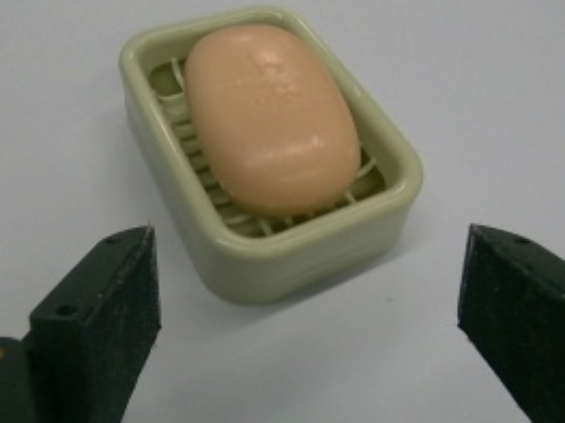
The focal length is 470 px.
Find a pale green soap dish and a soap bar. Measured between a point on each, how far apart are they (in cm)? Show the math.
Pale green soap dish: at (258, 256), depth ≈ 14.5 cm
Soap bar: at (271, 117), depth ≈ 16.1 cm
Offset in the image plane ≈ 4.8 cm
Depth offset = 16.1 − 14.5 = 1.6 cm
Distance = √(offset in the image plane² + depth offset²) = √(4.8² + 1.6²) = 5.1 cm
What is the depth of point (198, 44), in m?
0.188
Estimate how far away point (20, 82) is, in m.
0.223
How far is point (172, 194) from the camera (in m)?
0.170
